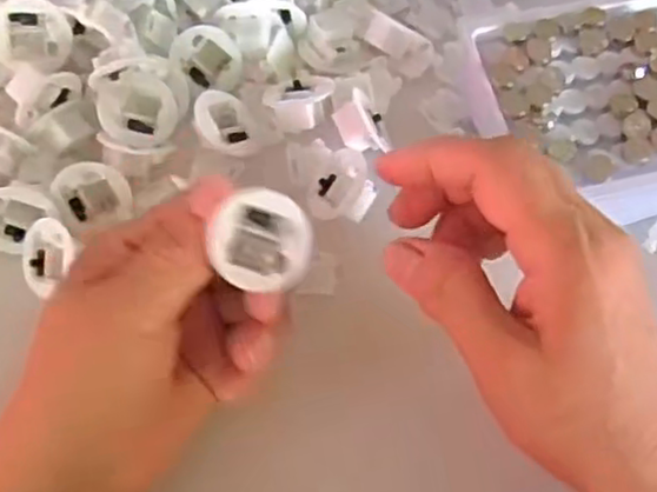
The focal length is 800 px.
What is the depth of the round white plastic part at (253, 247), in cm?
27.1
